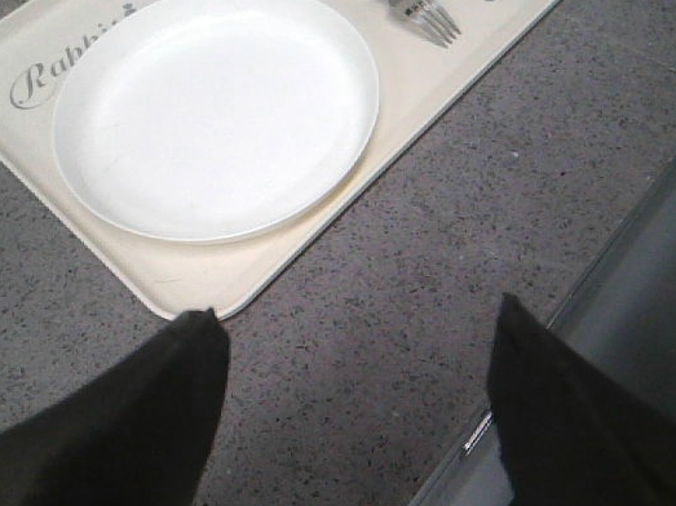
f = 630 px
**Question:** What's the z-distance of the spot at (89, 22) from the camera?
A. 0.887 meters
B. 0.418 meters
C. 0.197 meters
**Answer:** B

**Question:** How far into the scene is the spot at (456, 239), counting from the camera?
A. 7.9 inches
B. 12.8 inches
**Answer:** B

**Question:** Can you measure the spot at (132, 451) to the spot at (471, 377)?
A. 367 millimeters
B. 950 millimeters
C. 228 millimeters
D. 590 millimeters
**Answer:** C

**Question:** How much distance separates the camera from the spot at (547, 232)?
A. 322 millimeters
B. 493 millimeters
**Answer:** A

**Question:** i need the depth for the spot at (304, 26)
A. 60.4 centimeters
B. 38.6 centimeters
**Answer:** B

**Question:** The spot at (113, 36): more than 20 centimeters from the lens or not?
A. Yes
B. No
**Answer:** A

